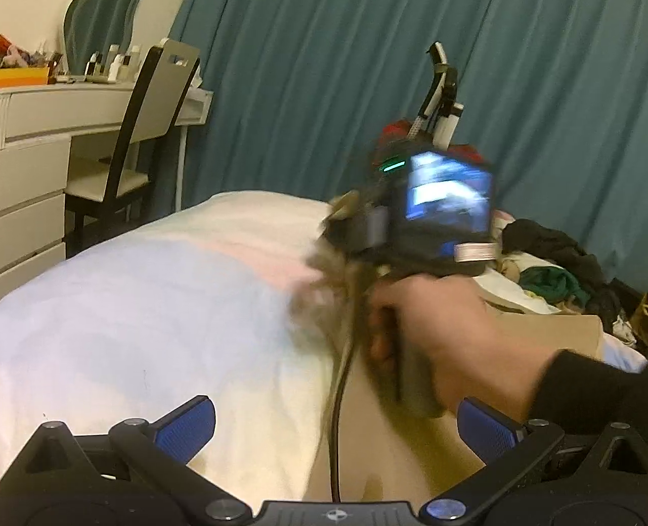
(1) Measure the straight-line distance from the bed at (x=131, y=311) to the tan garment at (x=384, y=462). I need it in cm. Just the number.
Solution: 24.8
(2) Depth to the point at (x=43, y=437), please. I need it in cm. Just the number.
Solution: 7.1
(3) The tan garment at (x=384, y=462) vs the dark chair at (x=141, y=124), which is nearer the lens?
Solution: tan garment
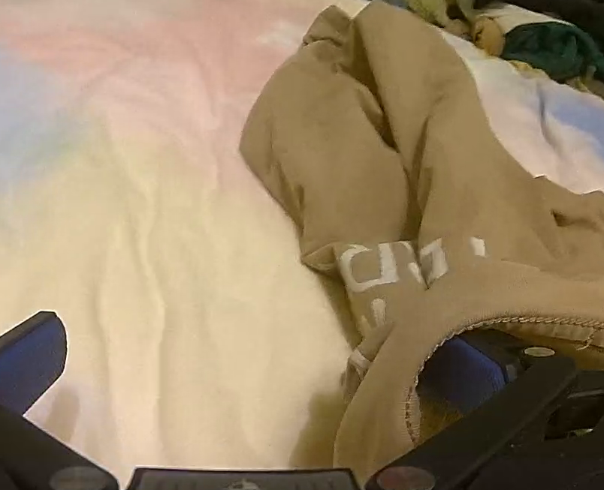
(4) Measure the straight-line distance from the point at (x=3, y=279) to the point at (x=192, y=3). I need it in cm. Just the number.
Solution: 36.8
(5) Depth to the point at (x=3, y=279), please. I need it in cm. Just the number.
Solution: 26.8
(6) The point at (x=46, y=265) vs the point at (x=47, y=94), which is nearer the lens?
Solution: point at (x=46, y=265)
